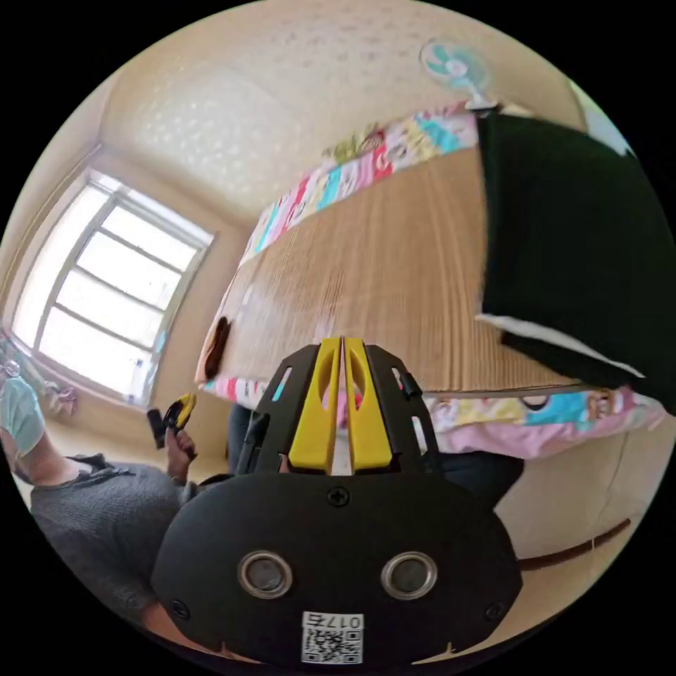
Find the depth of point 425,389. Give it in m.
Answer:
0.302 meters.
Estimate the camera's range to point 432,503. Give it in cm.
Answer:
4.0 centimeters.
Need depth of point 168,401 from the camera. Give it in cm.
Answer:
146.1 centimeters.
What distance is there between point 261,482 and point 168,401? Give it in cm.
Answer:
220.9 centimeters.
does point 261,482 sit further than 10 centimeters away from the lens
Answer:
No.
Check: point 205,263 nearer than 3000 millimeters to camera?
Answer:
Yes.
